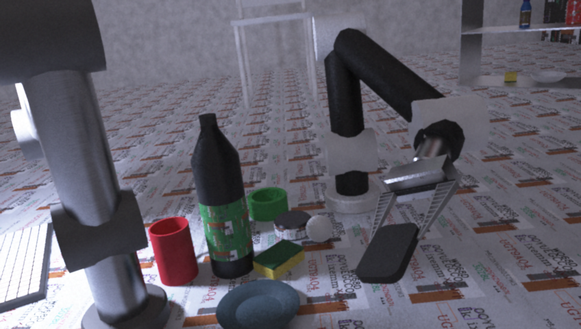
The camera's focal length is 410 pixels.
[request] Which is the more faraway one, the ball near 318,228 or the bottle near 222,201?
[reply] The ball.
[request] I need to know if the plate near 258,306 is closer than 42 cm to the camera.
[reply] No
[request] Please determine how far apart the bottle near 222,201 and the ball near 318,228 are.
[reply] Looks like 22.3 cm.
